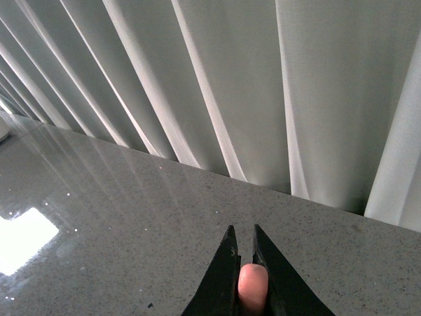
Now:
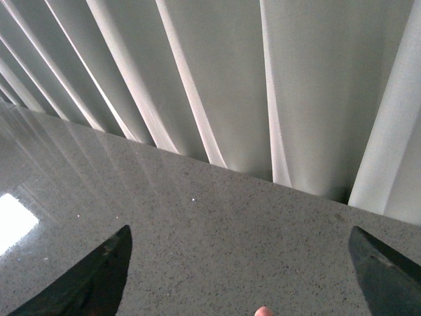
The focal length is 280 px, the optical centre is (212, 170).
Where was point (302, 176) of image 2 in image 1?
[320, 189]
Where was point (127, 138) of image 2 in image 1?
[151, 153]
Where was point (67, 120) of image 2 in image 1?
[93, 136]
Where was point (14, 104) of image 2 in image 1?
[42, 122]
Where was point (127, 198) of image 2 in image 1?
[154, 211]
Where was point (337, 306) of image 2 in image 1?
[356, 312]
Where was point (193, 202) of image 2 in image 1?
[217, 214]
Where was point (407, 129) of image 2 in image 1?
[416, 149]
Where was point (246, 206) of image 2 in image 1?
[266, 218]
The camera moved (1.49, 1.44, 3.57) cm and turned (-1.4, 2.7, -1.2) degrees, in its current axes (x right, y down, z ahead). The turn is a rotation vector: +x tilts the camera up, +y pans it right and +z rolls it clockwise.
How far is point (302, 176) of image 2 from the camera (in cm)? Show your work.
Match in image 1: (320, 189)
Lens distortion: small
With the camera's turn undone = (320, 189) rotated by (1.4, -2.7, 1.2) degrees = (305, 184)
Disparity in y = 184 − 176 = 8 px, too small to triangulate
Depth ≈ 42.3 cm
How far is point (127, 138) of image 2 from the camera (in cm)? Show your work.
Match in image 1: (151, 153)
Lens distortion: small
With the camera's turn undone = (151, 153) rotated by (1.4, -2.7, 1.2) degrees = (137, 144)
Disparity in x = 137 − 127 = 10 px
Pixels from centre = 137 − 212 = -75 px
Depth = (focal length × move right − pixels from centre × move ahead) / disparity = (280 × 1.49 − (-75) × 3.57) / 10 = (417.2 − (-267.75)) / 10 = 684.95 / 10 = 68.5 cm
